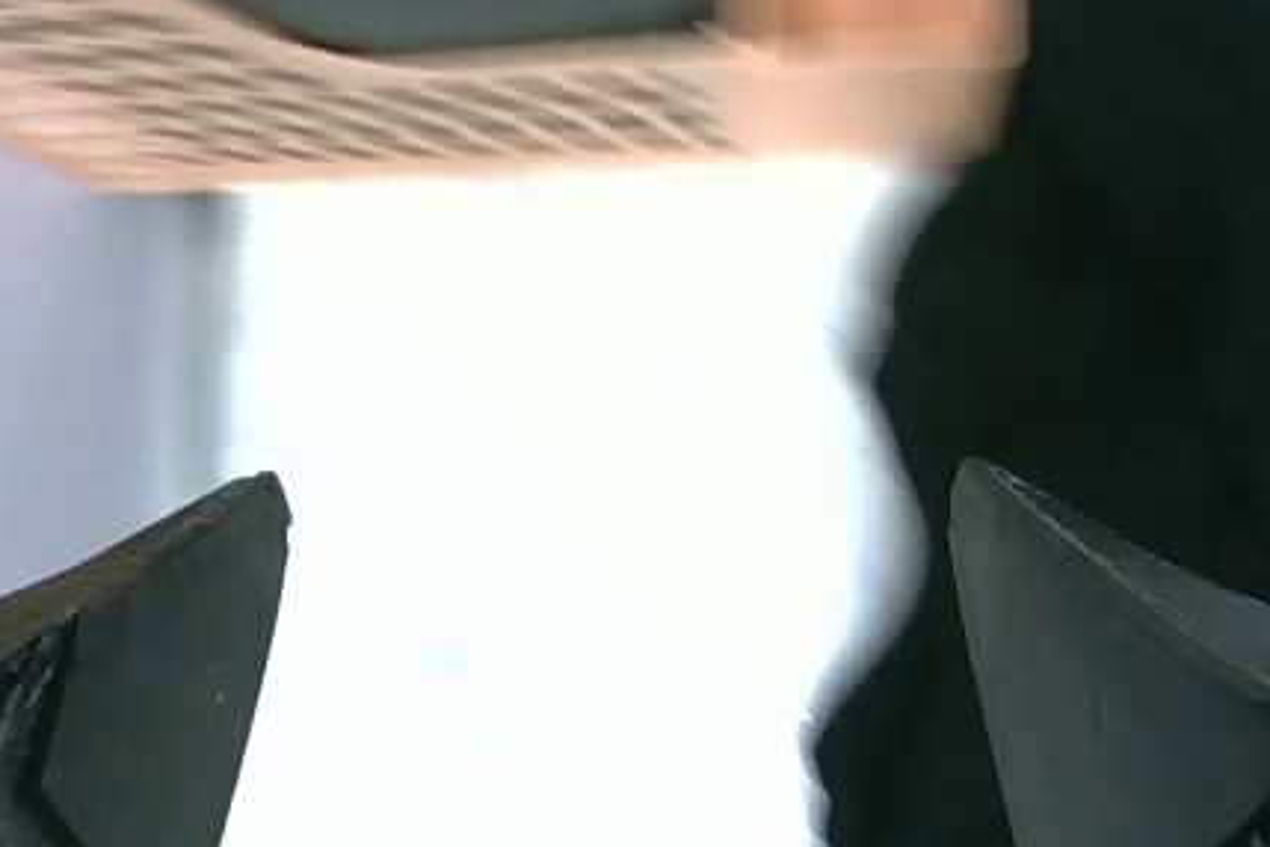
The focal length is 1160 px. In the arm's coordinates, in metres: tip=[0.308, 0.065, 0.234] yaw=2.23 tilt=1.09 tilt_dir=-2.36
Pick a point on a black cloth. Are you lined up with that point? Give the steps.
Black cloth: at (1232, 300)
Where the gripper would land if lowered straight down: (791, 549)
Error right in the image ≈ 0.125 m
Error up in the image ≈ 0.063 m
Image right, in the arm's axes = (cos(yaw), sin(yaw)) = (cos(2.23), sin(2.23)) = (-0.612, 0.790)
Image up, in the arm's axes = (-sin(yaw), cos(yaw)) = (-0.790, -0.612)
Move = error right · image right + error up · image up = 0.125 · (-0.612, 0.790) + 0.063 · (-0.790, -0.612) = (-0.126, 0.060) m
Goal = tip + move = (0.308, 0.065) + (-0.126, 0.060) = (0.182, 0.125) m
Distance to move = √((-0.126)² + 0.060²) = 0.140 m
Lined up (within 0.02 m)? 0.140 ≥ 0.02, so no
